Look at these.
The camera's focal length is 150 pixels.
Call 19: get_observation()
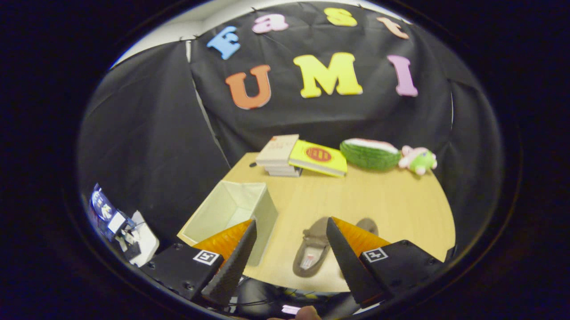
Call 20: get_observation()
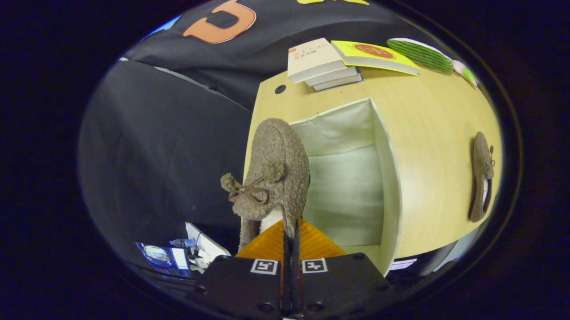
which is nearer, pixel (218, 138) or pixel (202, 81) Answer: pixel (202, 81)
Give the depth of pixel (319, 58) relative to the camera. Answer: 27.7 cm
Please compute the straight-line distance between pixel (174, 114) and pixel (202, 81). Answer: 24.8 cm
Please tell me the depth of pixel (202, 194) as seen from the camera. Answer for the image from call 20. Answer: 78.0 cm
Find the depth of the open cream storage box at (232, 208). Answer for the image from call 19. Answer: 51.1 cm
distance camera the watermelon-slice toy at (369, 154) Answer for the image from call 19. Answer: 55.5 cm
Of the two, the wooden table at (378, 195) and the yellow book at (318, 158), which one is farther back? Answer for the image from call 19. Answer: the yellow book
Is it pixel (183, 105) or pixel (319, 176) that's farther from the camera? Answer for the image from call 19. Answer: pixel (183, 105)
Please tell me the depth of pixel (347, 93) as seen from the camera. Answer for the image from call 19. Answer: 64.4 cm
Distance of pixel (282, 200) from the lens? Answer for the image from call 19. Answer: 56.0 cm
